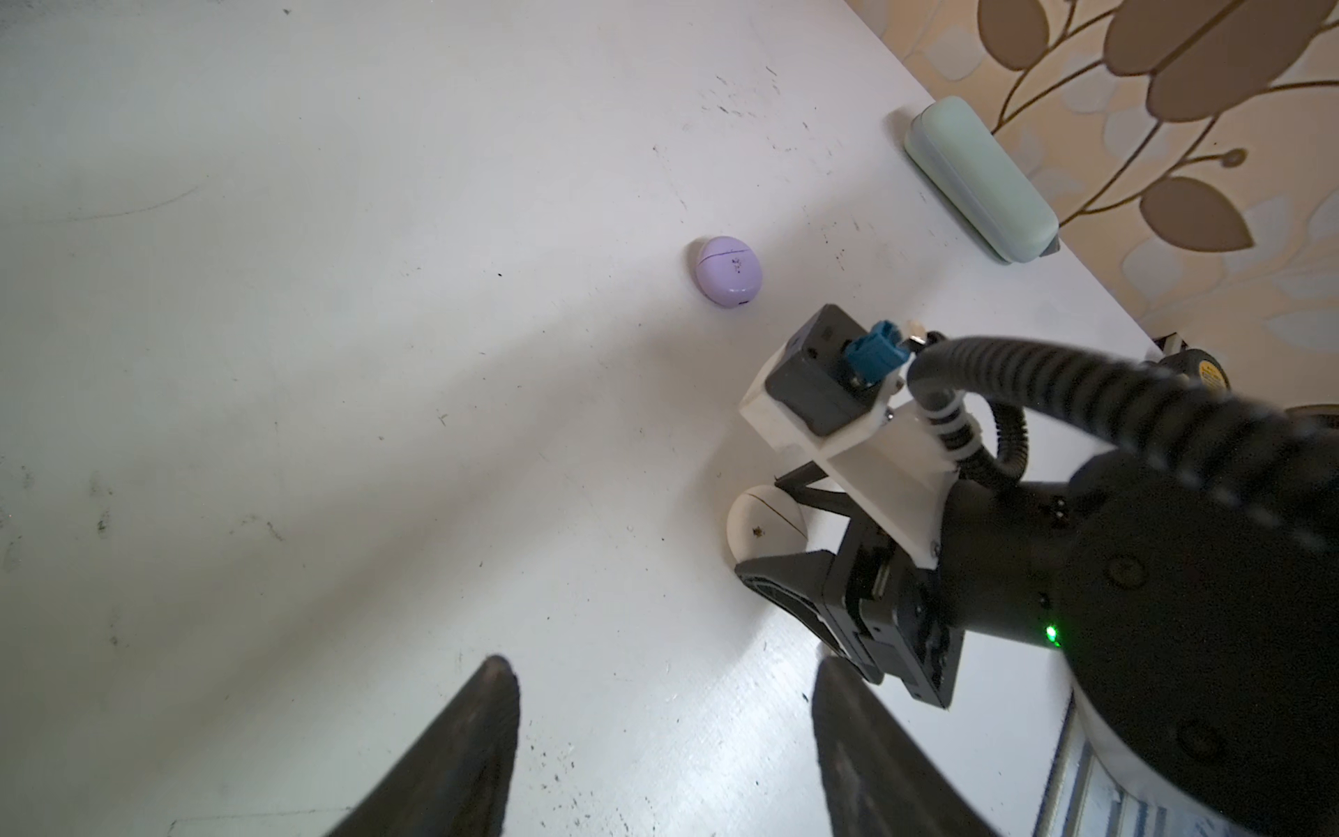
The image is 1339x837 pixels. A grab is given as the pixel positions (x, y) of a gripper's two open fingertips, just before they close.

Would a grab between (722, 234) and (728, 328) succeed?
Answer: Yes

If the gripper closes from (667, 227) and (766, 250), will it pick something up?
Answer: No

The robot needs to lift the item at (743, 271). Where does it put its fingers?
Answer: [[685, 248], [762, 310]]

